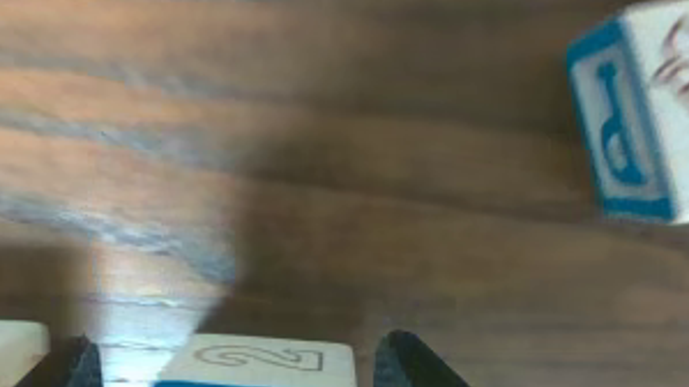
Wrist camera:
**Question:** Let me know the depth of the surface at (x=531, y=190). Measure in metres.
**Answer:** 0.136

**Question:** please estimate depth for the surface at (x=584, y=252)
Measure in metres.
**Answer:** 0.137

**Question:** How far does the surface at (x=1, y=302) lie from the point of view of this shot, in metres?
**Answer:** 0.135

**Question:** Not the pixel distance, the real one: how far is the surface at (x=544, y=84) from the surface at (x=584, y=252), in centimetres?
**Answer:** 3.0

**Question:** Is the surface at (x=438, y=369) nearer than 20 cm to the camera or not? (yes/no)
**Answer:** Yes

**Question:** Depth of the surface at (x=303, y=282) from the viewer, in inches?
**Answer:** 5.4

